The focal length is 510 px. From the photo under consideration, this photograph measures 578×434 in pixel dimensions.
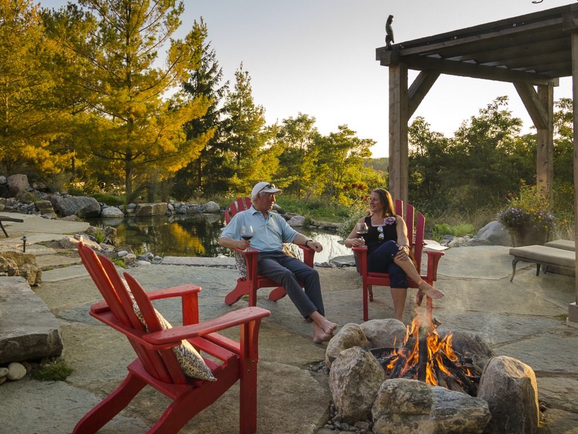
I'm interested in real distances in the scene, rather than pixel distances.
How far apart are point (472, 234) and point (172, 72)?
381 inches

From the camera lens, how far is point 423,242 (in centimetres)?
498

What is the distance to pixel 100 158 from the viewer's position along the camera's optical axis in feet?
50.0

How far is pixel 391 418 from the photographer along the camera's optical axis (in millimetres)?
2351

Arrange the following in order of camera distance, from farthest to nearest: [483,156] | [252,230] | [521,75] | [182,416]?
[483,156] → [521,75] → [252,230] → [182,416]

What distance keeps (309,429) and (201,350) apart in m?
0.58

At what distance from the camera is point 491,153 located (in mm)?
13627

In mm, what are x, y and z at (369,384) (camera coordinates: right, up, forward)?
(342, -751, 2479)

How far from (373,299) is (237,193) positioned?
1492 centimetres

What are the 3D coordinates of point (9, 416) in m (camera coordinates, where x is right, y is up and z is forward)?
(-1.27, -0.91, 2.20)

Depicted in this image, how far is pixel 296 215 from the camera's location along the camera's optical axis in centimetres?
1495

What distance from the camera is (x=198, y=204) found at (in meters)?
17.1

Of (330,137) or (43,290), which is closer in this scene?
(43,290)

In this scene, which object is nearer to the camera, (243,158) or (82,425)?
(82,425)

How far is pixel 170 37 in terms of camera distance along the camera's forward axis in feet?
48.6

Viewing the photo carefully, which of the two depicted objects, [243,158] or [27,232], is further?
[243,158]

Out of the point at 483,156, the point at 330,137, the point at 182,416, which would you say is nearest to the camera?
the point at 182,416

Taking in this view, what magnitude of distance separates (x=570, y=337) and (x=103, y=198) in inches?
542

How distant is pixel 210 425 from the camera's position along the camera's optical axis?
2.31 m

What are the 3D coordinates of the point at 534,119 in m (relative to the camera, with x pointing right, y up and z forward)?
(3.20, 1.33, 7.36)

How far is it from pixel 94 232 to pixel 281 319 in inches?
259

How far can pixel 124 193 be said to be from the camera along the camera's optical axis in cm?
1786

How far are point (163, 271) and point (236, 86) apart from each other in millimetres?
15890
